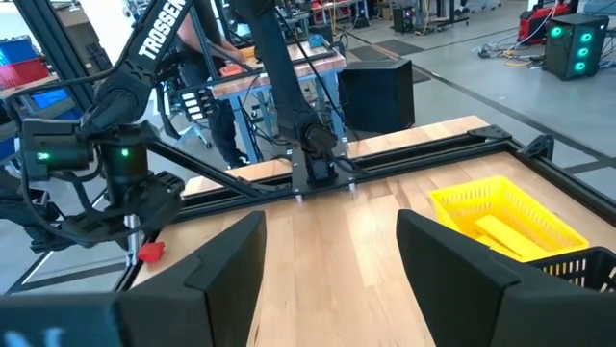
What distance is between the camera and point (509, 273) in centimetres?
6.4

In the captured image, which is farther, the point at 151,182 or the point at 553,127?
the point at 553,127

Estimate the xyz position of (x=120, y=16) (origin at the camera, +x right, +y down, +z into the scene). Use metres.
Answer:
(-2.552, -2.105, 4.204)

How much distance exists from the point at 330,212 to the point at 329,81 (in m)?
1.533

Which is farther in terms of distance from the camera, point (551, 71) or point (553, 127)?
point (551, 71)

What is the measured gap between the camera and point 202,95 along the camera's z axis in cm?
188.6

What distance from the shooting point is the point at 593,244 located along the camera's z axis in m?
0.385

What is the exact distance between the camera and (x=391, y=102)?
2400 millimetres

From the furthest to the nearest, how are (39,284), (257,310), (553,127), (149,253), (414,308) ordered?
1. (553,127)
2. (39,284)
3. (149,253)
4. (257,310)
5. (414,308)

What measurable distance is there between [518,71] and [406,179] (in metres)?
3.503

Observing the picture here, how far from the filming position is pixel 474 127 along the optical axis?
2.269ft

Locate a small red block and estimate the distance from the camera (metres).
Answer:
[152,252], 0.546 metres

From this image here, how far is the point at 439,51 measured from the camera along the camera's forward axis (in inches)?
180.74

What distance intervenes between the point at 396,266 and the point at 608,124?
2.519 meters

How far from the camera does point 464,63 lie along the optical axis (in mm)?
3890

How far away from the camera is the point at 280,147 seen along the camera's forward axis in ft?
7.752

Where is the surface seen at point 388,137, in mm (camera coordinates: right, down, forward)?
(198, -81, 755)

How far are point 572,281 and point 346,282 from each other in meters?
0.251
